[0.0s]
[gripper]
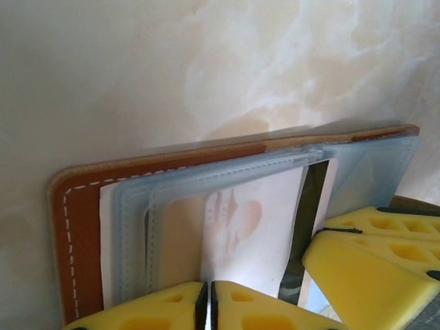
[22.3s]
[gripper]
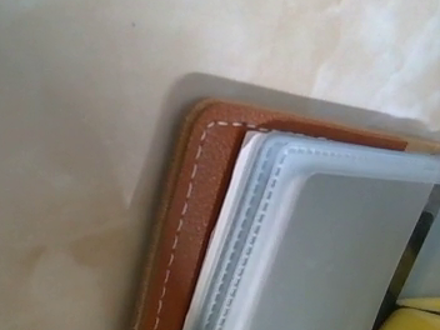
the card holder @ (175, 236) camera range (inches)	3.0
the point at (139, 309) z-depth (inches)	3.1
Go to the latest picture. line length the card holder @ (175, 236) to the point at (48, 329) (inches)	1.0
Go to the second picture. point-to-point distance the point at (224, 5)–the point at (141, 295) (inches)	1.9
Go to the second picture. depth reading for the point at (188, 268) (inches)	3.1
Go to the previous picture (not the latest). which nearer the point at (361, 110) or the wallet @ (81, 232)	wallet @ (81, 232)
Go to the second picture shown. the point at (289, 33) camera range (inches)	3.3
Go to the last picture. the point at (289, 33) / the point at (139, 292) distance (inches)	2.0
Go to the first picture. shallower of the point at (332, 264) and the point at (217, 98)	point at (217, 98)
